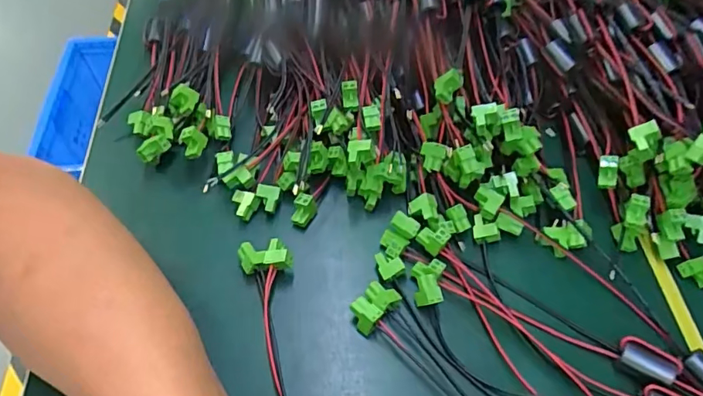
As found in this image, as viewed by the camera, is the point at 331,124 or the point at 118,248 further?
the point at 331,124

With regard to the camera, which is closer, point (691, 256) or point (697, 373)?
point (697, 373)

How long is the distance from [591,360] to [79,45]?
1377mm

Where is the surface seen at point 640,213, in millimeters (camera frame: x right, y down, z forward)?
(184, 10, 318)

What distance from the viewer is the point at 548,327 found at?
0.307 meters

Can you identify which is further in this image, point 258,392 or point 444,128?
point 444,128

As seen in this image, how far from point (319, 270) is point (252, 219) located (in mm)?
60

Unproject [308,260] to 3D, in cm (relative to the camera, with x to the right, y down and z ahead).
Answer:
(-2.8, 4.1, 33.2)

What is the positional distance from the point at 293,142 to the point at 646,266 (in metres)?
0.252

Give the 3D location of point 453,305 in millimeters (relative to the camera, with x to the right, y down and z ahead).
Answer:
(63, 67, 309)

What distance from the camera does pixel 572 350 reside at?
298 millimetres

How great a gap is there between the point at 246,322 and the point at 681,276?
0.281m

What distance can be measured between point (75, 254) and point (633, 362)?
30.3 cm

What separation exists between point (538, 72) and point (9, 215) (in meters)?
0.366

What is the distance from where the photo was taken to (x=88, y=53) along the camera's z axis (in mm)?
1277

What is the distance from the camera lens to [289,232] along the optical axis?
34.2 centimetres

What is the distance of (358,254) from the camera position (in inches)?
13.05

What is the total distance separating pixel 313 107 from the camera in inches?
14.16

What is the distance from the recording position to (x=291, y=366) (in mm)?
293

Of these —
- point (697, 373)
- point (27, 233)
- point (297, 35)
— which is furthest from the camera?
point (297, 35)

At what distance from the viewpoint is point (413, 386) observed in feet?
0.939

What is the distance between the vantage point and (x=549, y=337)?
0.303 m

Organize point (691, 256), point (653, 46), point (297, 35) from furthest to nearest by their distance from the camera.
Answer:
point (297, 35) → point (653, 46) → point (691, 256)
